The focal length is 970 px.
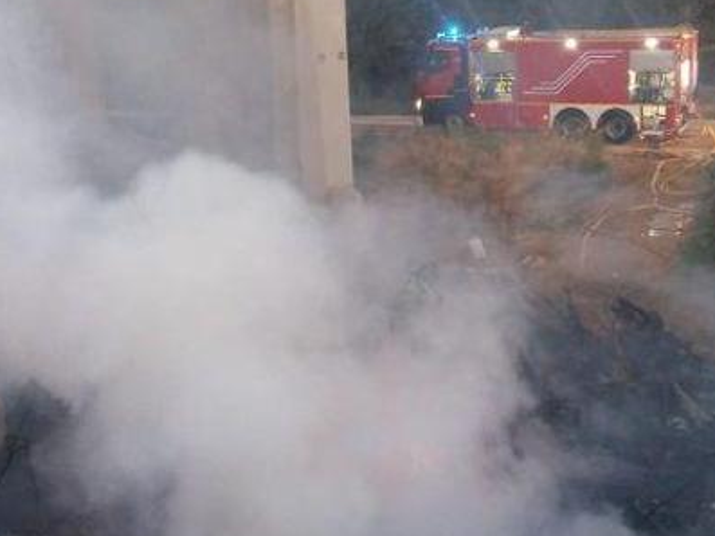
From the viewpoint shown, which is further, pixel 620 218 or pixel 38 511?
pixel 620 218

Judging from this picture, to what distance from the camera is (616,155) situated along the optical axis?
15.3 meters

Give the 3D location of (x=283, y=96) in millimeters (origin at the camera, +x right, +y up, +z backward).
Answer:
(-646, 1508, -8414)

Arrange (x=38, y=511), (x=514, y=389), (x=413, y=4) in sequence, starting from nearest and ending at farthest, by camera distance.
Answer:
(x=38, y=511), (x=514, y=389), (x=413, y=4)

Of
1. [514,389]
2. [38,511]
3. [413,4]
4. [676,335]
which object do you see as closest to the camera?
[38,511]

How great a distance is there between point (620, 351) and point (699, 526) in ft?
6.99

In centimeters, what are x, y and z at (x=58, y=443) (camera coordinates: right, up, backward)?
(-171, -100, -556)

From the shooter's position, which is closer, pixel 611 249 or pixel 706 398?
pixel 706 398

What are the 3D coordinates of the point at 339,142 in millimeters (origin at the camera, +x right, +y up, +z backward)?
(-159, 1101, -8466)

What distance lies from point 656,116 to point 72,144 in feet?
39.1

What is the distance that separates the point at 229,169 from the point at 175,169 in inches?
19.9

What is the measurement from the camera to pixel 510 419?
600 cm

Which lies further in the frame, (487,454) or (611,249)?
(611,249)

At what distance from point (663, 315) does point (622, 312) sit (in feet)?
3.16

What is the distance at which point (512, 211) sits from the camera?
37.5 feet

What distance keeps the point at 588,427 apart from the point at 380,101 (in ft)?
64.6

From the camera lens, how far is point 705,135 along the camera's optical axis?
17.0 m

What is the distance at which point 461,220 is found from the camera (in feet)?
35.9

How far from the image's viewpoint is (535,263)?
986cm

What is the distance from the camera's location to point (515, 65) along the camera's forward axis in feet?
57.9

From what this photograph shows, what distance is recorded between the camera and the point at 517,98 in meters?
17.8

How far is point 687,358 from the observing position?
23.3 feet

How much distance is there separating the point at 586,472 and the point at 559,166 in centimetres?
809
